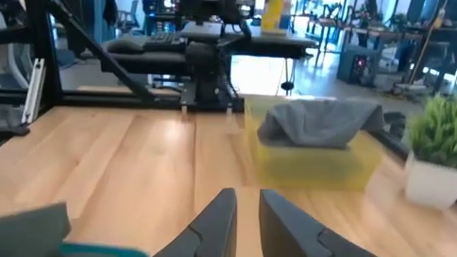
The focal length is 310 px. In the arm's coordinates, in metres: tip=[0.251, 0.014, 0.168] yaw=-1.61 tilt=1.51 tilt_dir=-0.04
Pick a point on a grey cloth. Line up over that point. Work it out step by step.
Grey cloth: at (304, 123)
Where the gripper would land: below the image
Error right in the image ≈ 0.120 m
Error up in the image ≈ 0.353 m
Image right, in the arm's axes = (cos(yaw), sin(yaw)) = (cos(-1.61), sin(-1.61)) = (-0.039, -0.999)
Image up, in the arm's axes = (-sin(yaw), cos(yaw)) = (0.999, -0.039)
Move = error right · image right + error up · image up = 0.120 · (-0.039, -0.999) + 0.353 · (0.999, -0.039) = (0.348, -0.134) m
Goal = tip + move = (0.251, 0.014) + (0.348, -0.134) = (0.599, -0.120) m
Length of the move = √(0.348² + (-0.134)²) = 0.373 m
Lined up before moving (within 0.02 m)? 0.373 ≥ 0.02, so no
